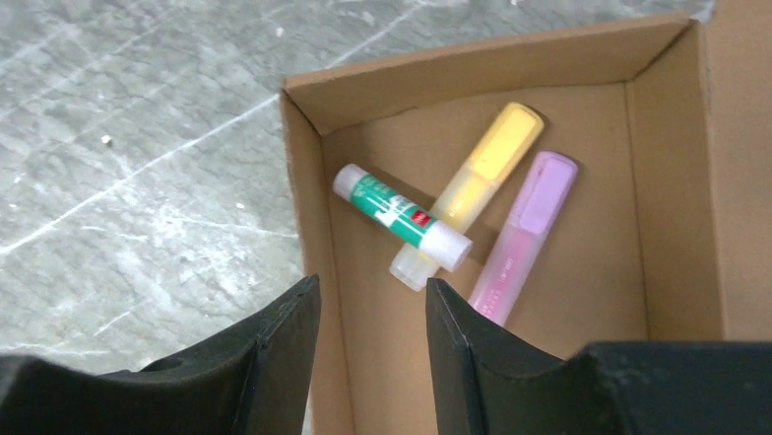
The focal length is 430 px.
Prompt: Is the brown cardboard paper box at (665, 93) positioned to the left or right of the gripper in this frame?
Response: That's right.

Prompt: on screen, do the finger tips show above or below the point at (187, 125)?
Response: The finger tips appear below the point at (187, 125) in the photo.

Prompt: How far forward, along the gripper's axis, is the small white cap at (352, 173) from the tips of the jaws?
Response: Approx. 9.9 cm.

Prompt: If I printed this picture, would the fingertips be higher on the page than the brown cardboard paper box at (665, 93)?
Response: No.

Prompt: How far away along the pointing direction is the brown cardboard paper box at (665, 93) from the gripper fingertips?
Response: Something like 10.4 cm.

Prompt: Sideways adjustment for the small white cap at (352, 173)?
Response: 1.6 cm to the left.

